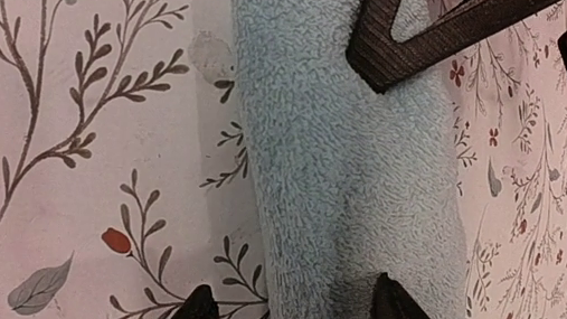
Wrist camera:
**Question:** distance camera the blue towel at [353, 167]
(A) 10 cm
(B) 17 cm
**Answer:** (A)

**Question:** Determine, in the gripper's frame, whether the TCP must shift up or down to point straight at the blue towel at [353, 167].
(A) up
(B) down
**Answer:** (A)

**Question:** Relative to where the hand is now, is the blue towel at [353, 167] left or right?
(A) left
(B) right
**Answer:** (B)

